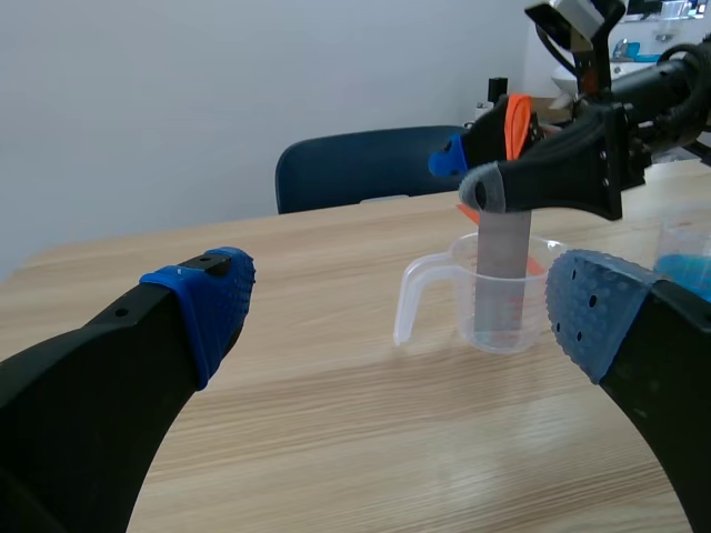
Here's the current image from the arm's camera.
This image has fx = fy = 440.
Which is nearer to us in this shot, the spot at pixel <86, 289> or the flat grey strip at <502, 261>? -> the flat grey strip at <502, 261>
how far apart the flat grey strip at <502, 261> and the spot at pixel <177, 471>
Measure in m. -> 0.305 m
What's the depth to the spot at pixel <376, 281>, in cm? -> 51.7 cm
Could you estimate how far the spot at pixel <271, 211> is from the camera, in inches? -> 50.6 in
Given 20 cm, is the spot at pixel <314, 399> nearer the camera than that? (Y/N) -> N
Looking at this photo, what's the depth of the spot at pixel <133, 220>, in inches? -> 38.1 in
